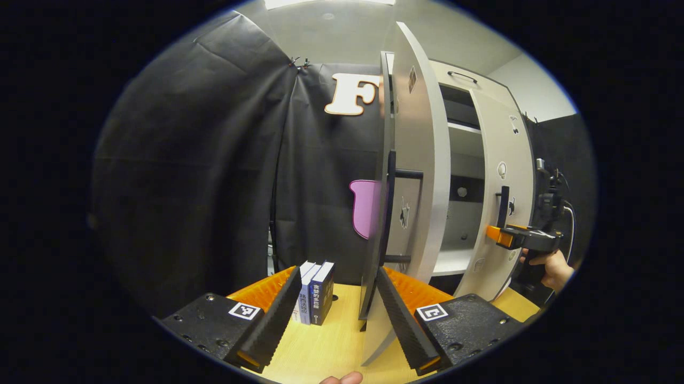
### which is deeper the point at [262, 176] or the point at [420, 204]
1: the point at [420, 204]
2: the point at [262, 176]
2: the point at [262, 176]

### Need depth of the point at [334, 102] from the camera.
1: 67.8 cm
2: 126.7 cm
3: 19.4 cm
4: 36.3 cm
1: 67.8 cm

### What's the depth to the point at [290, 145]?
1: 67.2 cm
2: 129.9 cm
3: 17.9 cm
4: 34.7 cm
1: 67.2 cm

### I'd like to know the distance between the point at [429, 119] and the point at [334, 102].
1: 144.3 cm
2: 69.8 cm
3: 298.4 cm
2: 69.8 cm

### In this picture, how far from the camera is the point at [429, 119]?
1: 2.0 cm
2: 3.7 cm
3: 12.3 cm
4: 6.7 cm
3: 12.3 cm

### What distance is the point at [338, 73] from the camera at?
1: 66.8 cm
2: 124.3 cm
1: 66.8 cm

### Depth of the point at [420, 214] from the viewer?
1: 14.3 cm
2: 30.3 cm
1: 14.3 cm

